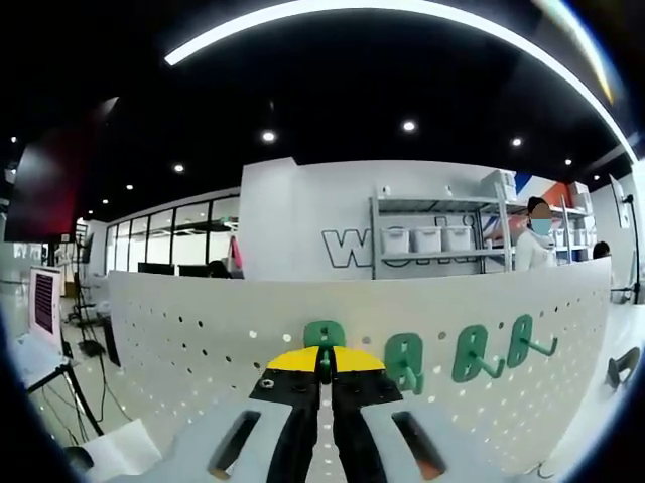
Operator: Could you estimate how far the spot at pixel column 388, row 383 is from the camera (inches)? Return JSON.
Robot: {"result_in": 2.7}
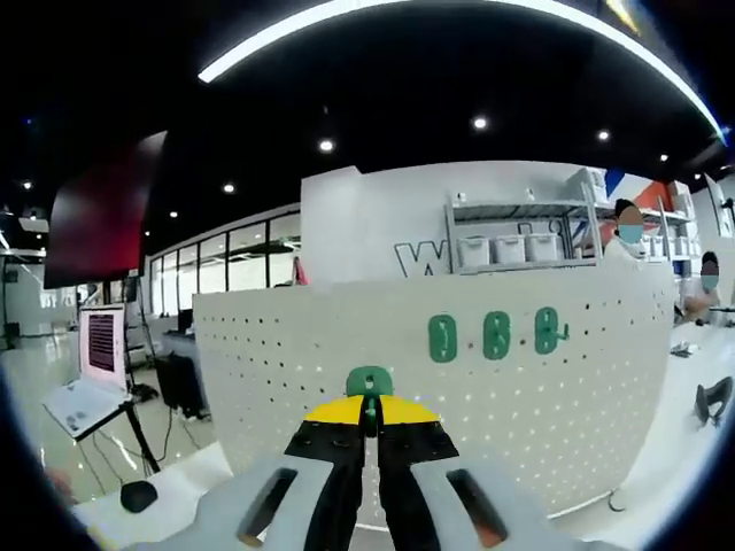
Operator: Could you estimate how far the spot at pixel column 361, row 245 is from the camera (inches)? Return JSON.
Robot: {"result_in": 105.5}
